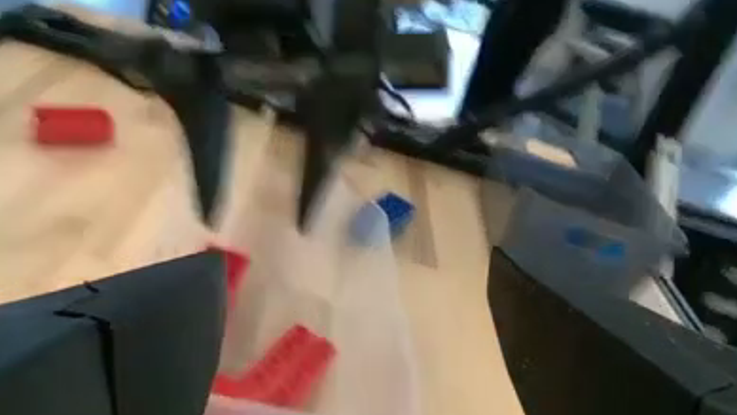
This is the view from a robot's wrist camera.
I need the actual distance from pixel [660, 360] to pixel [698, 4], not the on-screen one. 68.2 cm.
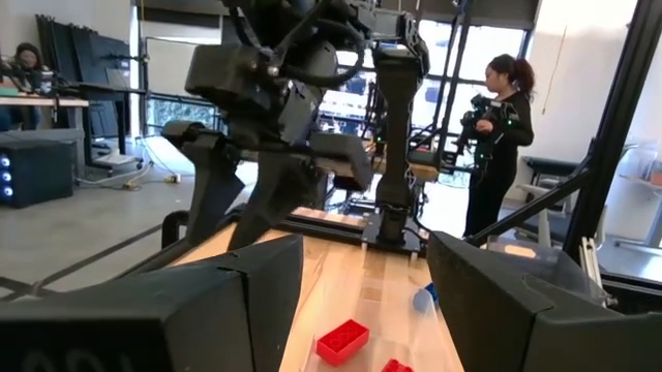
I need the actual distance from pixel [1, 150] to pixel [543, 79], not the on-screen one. 512.8 cm.
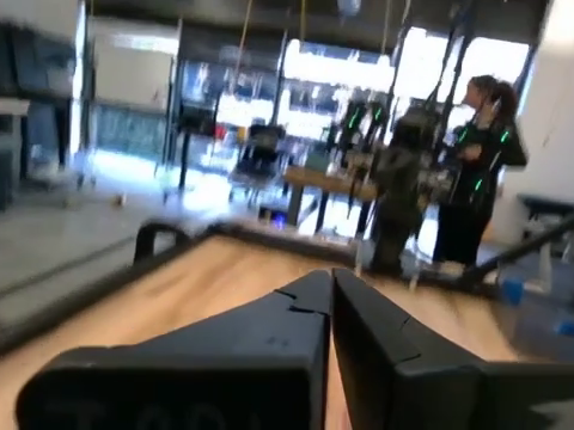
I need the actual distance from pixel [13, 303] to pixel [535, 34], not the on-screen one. 486.4 cm.
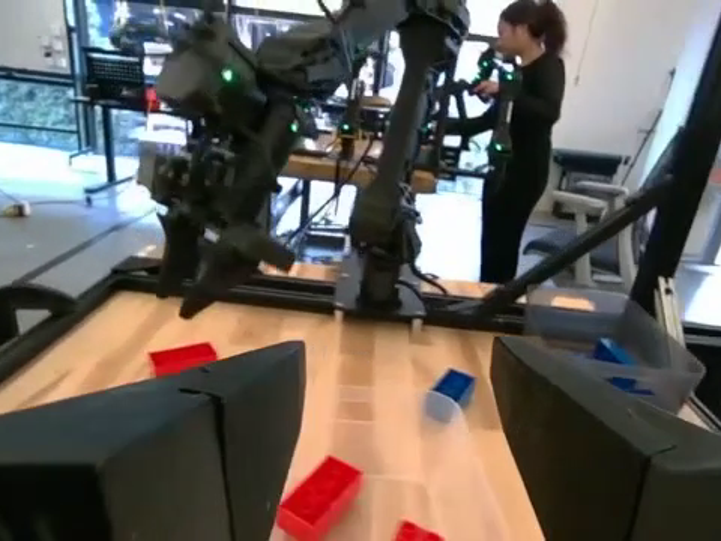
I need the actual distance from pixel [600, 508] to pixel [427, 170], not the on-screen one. 202.4 cm.
